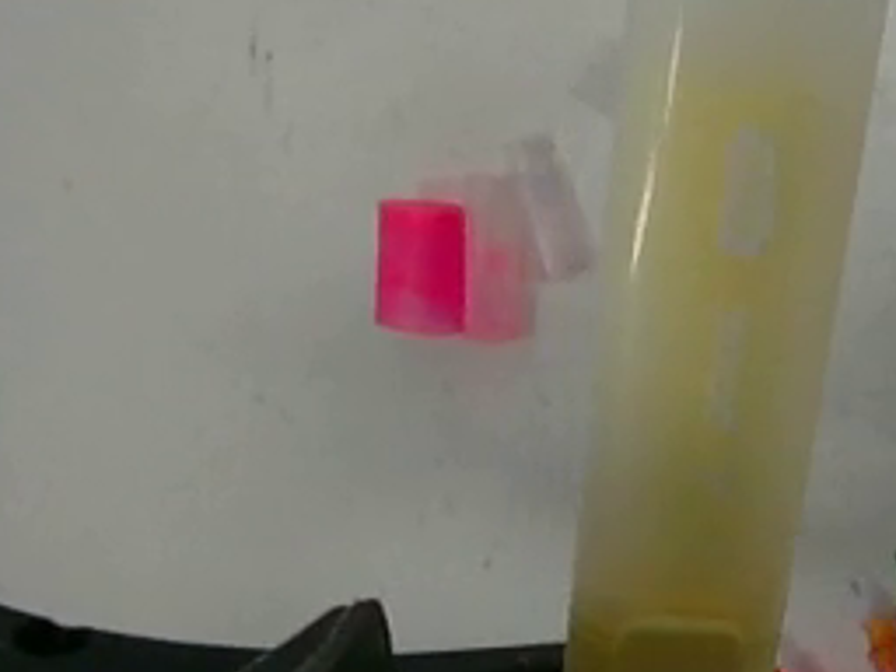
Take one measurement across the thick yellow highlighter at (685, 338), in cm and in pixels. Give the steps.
Physical span ~ 2.2 cm
Edge pixels: (604, 328), (823, 357)
Span in pixels = sqrt((823 - 604)**2 + (357 - 328)**2) = 221 px
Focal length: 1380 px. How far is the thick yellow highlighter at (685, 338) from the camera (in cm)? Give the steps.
Distance = focal length * physical span / span in pixels = 1380 * 2.2 / 221 = 13.7 cm
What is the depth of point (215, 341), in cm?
41.3
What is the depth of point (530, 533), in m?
0.33
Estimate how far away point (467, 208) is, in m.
0.33
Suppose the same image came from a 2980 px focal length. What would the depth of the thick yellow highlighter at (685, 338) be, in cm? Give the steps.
Distance = focal length * physical span / span in pixels = 2980 * 2.2 / 221 = 29.7 cm
